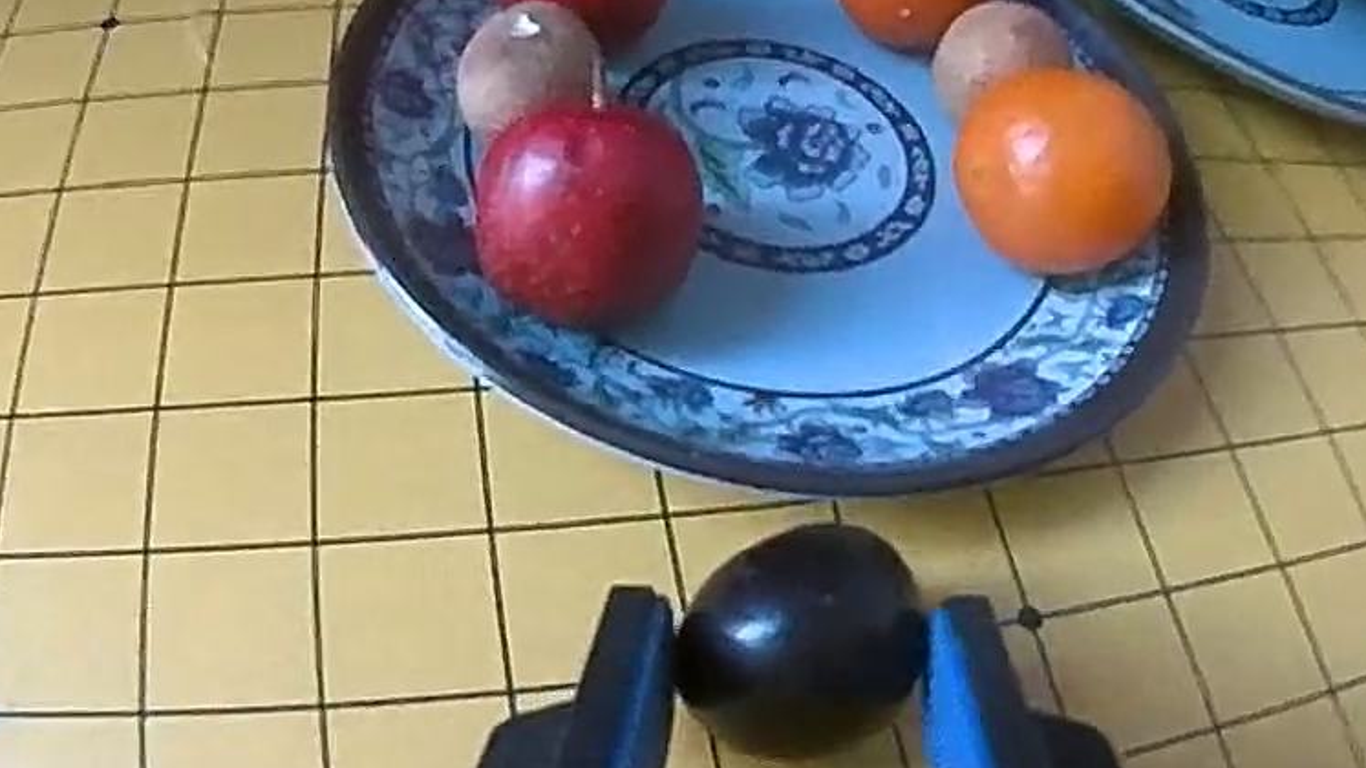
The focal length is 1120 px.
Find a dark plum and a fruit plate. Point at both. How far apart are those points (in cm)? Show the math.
Dark plum: at (803, 640), depth ~ 11.4 cm
Fruit plate: at (834, 406), depth ~ 15.8 cm
Offset in the image plane ~ 2.2 cm
Depth offset = 15.8 - 11.4 = 4.4 cm
Total distance = sqrt(offset in the image plane**2 + depth offset**2) = sqrt(2.2**2 + 4.4**2) = 4.9 cm
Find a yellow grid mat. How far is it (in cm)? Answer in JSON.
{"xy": [101, 406], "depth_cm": 13.8}
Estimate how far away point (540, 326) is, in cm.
15.4
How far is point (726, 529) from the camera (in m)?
0.149
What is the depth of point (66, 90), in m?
0.171
